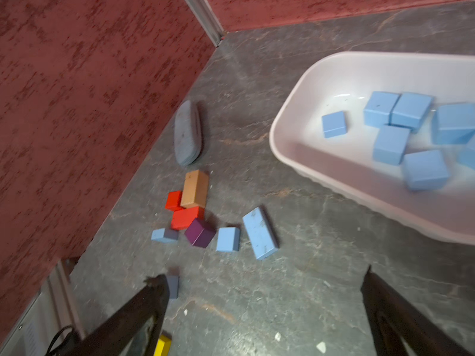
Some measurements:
Input: Which of the matte sky-blue cube at (382, 101) or the yellow wooden brick at (194, 195) has the larger y coordinate if y increases upward in the image?
[1] the yellow wooden brick [2] the matte sky-blue cube
Output: [2] the matte sky-blue cube
Input: If both were the same real size, which would look smaller in the photo: the light blue building block at (392, 140) or the yellow wooden brick at (194, 195)?
[1] the light blue building block [2] the yellow wooden brick
Output: [2] the yellow wooden brick
Input: Would shifting the matte sky-blue cube at (382, 101) to the right, in the camera's view, reduce its clearance from the yellow wooden brick at (194, 195)?
[1] yes [2] no
Output: [2] no
Input: Pick the item nearer the photo's right edge: the yellow wooden brick at (194, 195) or the matte sky-blue cube at (382, 101)?
[1] the yellow wooden brick [2] the matte sky-blue cube
Output: [2] the matte sky-blue cube
Input: Suppose a half-photo thumbnail must include the light blue building block at (392, 140). Which half, right or left, should it show?
[1] right [2] left
Output: [1] right
Input: Suppose a sound pulse were emitted from the camera. Which would it hit sooner, the yellow wooden brick at (194, 195) or the light blue building block at (392, 140)?
[1] the yellow wooden brick [2] the light blue building block
Output: [2] the light blue building block
